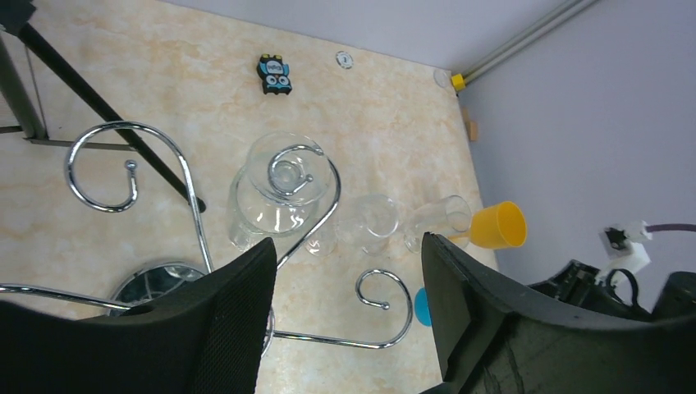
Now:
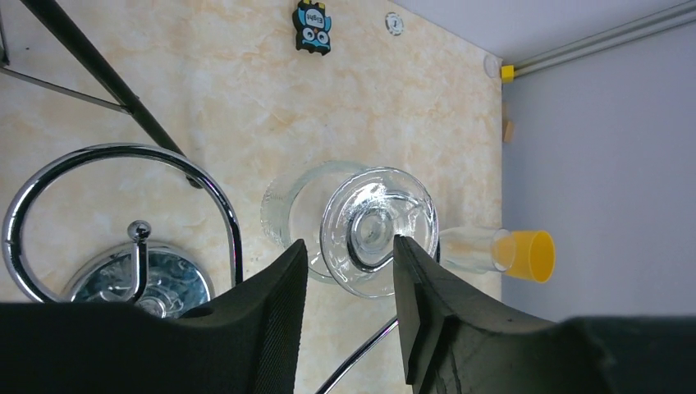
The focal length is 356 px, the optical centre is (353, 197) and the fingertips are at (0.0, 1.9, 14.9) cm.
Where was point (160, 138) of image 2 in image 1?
[169, 177]
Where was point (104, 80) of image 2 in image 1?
[122, 134]
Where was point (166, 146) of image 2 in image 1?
[173, 183]
